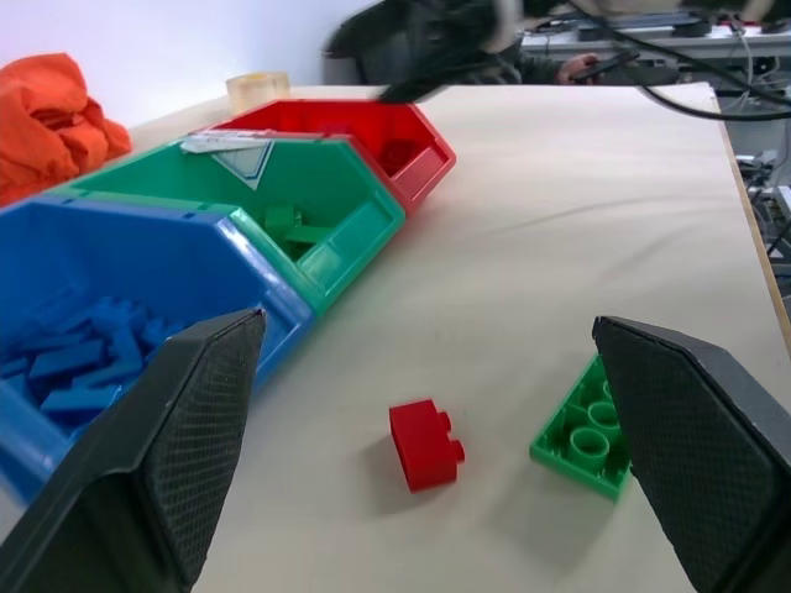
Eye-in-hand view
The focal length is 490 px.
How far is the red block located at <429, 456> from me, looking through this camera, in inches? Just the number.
7
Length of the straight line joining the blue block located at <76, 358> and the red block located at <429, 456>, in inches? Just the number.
7
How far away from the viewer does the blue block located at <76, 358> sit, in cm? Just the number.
24
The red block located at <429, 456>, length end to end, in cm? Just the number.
3
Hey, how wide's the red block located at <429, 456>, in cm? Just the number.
2
